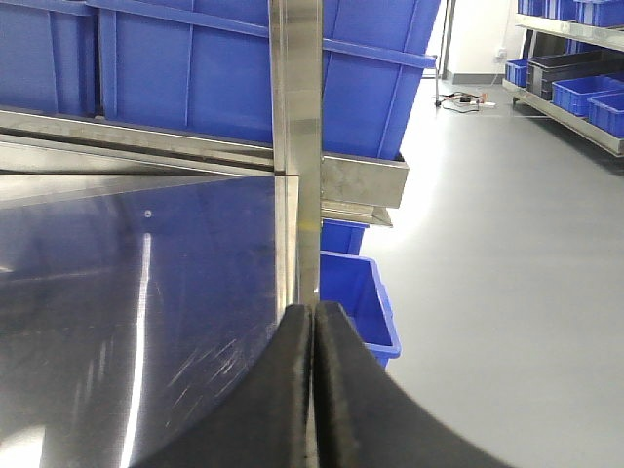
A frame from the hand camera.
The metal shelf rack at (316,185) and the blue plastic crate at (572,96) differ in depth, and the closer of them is the metal shelf rack.
